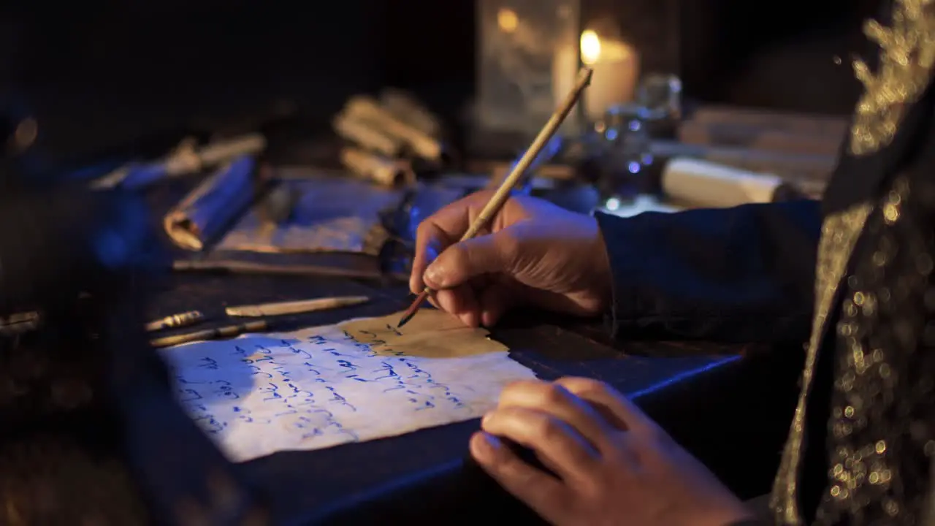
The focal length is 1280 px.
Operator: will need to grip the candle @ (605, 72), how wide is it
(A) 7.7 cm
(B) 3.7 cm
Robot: (A) 7.7 cm
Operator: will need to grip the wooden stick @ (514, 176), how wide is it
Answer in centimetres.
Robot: 0.6 cm
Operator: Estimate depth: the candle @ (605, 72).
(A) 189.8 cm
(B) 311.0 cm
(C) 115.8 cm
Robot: (C) 115.8 cm
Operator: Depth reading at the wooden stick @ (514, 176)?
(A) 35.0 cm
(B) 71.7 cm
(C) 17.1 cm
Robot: (B) 71.7 cm
